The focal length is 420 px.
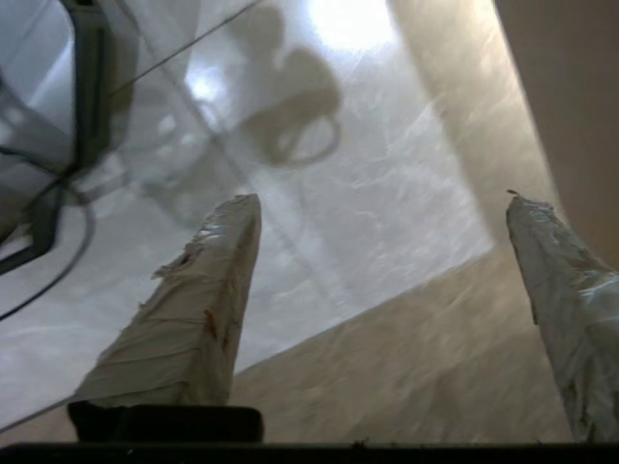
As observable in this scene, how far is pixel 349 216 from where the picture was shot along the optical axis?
0.735 m

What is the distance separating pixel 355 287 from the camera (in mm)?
796

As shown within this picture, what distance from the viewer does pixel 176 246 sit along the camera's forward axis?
773 mm

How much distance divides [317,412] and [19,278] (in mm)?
613

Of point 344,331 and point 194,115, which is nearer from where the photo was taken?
point 194,115

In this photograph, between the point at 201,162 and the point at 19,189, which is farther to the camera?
the point at 201,162

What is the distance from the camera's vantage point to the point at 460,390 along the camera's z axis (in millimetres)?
582

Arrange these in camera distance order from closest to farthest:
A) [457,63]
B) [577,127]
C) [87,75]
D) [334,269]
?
[577,127], [87,75], [457,63], [334,269]

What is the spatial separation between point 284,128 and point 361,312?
38.7 centimetres

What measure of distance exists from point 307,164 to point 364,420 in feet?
1.382

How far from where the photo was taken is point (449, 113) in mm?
655

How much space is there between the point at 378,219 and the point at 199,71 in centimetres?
37.2

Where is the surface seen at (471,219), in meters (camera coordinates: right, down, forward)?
(0.296, -0.023, 0.734)

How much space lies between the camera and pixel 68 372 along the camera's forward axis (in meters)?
0.961

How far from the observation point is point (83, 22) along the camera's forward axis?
0.414m

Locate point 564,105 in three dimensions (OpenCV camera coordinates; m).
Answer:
(0.228, -0.114, 0.348)

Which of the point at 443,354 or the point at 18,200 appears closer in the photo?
the point at 18,200

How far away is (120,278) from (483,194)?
685 millimetres

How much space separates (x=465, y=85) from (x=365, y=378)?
51.5 cm

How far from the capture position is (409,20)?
0.597 m

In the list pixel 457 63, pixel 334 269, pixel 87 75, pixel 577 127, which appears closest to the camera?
pixel 577 127

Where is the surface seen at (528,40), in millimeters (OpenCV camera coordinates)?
(200, -175, 358)

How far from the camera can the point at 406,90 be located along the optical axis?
0.640 meters
